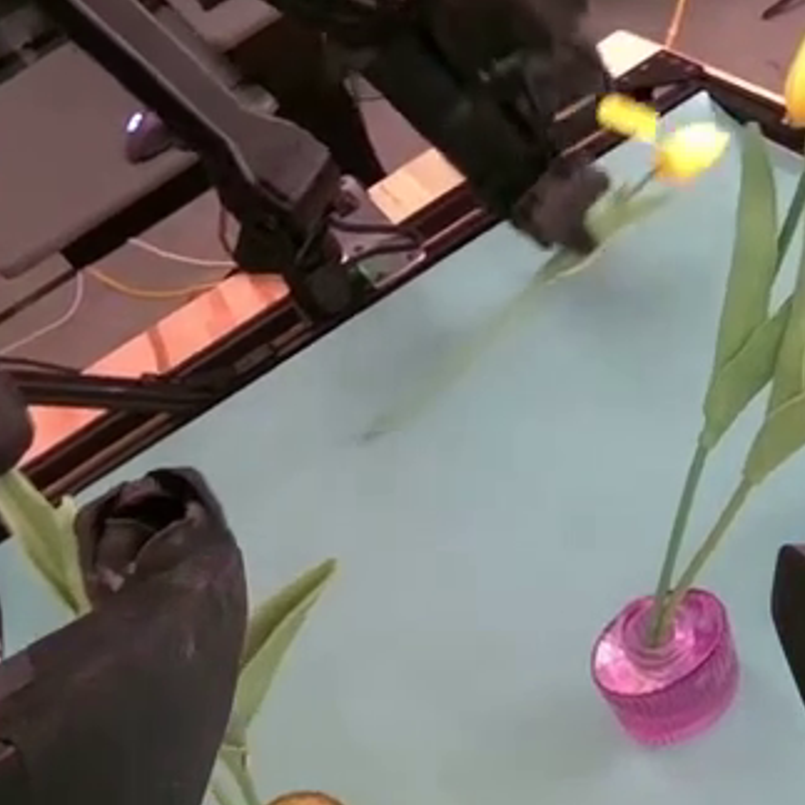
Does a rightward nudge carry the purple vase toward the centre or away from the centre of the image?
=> Away from the centre
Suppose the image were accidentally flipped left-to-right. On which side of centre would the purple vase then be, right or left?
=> Left
